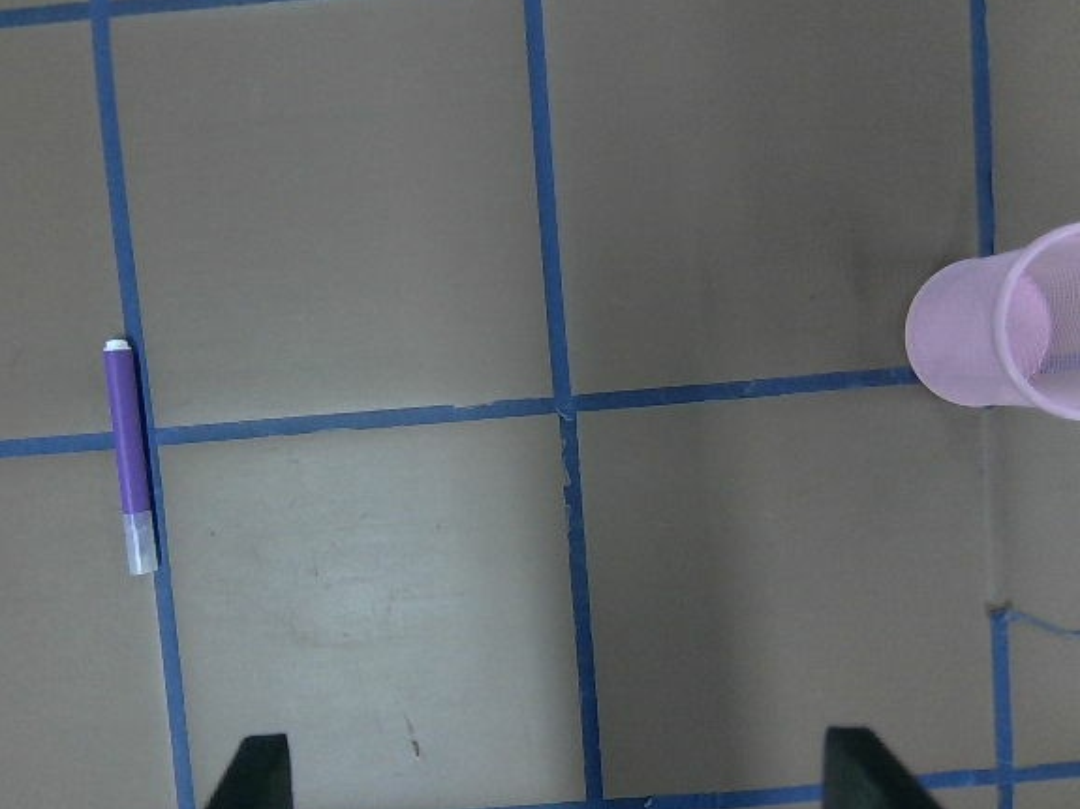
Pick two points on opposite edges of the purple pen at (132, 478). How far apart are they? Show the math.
Actual size: about 13.3 cm
Opposite edges: (117, 339), (143, 572)
Size in the image = sqrt((143 - 117)^2 + (572 - 339)^2) = 234 px
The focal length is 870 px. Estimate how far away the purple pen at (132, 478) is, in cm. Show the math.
Distance from the camera = focal length * actual size / size in the image = 870 * 13.3 / 234 = 49.4 cm
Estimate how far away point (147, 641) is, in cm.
50.9
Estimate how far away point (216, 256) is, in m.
0.49
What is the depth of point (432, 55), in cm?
48.3
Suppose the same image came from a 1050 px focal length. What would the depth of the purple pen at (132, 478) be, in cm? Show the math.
Distance from the camera = focal length * actual size / size in the image = 1050 * 13.3 / 234 = 59.7 cm
